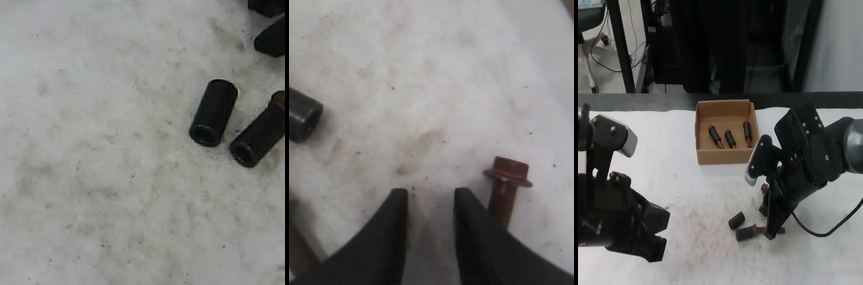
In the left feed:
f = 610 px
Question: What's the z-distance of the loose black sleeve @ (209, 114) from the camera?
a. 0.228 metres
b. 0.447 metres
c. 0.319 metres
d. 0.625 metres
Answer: c

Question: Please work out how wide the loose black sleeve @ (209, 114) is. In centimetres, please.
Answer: 1.7 centimetres

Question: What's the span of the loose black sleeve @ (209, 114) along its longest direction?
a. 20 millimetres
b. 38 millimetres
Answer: b

